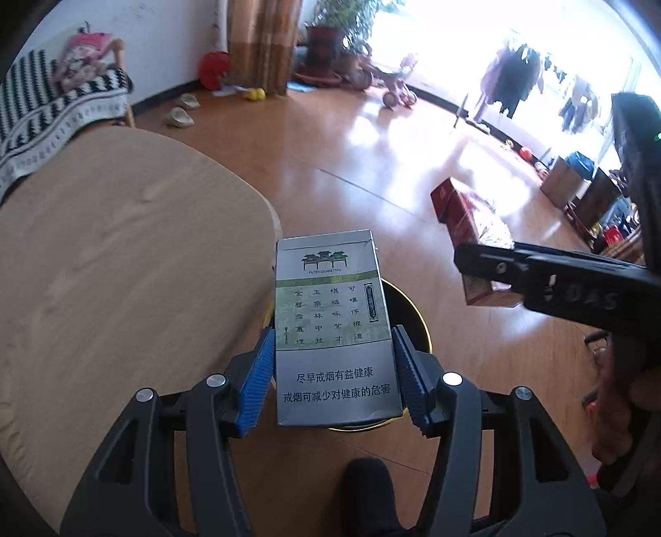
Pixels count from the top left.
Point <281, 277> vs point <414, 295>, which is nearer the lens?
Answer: Point <281, 277>.
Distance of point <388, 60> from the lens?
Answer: Its depth is about 166.0cm.
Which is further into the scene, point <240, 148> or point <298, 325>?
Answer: It's point <240, 148>.
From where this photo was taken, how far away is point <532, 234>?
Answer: The depth is 111.2cm.
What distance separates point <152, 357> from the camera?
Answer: Depth: 10.9cm.
